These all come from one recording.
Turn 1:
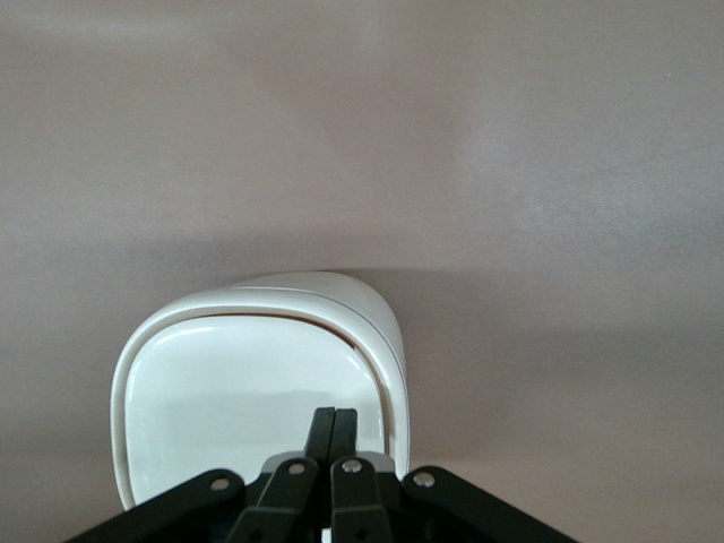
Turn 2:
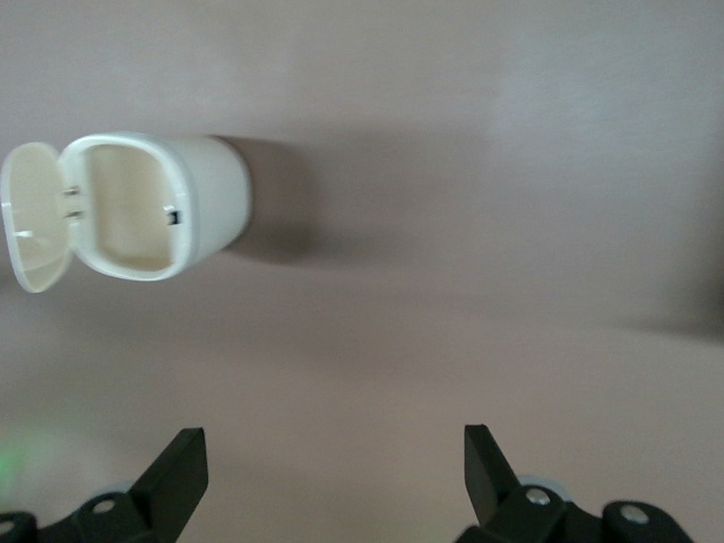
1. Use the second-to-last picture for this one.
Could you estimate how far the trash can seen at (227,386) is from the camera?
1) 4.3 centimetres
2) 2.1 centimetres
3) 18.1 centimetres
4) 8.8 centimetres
3) 18.1 centimetres
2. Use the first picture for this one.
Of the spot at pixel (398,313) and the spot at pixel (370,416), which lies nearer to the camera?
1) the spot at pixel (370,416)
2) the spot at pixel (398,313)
1) the spot at pixel (370,416)
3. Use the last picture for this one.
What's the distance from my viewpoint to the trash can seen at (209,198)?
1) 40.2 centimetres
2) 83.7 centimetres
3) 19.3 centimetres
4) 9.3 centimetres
1) 40.2 centimetres
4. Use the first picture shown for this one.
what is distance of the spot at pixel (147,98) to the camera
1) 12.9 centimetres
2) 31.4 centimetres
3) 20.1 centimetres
2) 31.4 centimetres
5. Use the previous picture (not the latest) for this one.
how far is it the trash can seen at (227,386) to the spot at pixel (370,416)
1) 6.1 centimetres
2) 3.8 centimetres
1) 6.1 centimetres
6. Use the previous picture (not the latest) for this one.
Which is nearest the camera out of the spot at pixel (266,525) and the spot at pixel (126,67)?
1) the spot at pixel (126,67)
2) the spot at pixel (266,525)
2) the spot at pixel (266,525)
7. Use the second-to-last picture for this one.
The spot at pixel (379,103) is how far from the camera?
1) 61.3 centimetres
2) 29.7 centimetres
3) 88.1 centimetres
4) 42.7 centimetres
2) 29.7 centimetres
